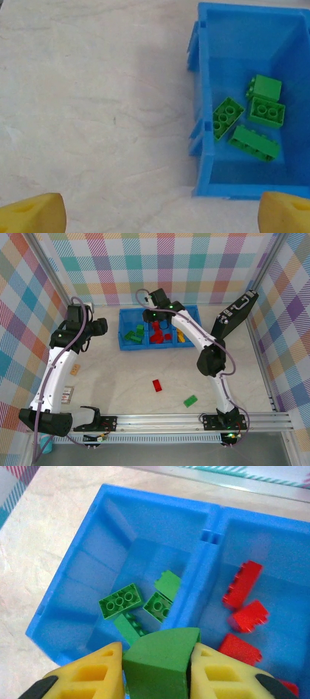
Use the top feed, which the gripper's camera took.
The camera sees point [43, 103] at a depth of 42.9 centimetres.
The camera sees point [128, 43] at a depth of 47.4 centimetres.
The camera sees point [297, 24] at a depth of 38.4 centimetres.
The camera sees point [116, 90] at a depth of 44.4 centimetres.
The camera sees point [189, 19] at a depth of 49.8 centimetres.
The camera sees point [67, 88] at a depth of 44.0 centimetres.
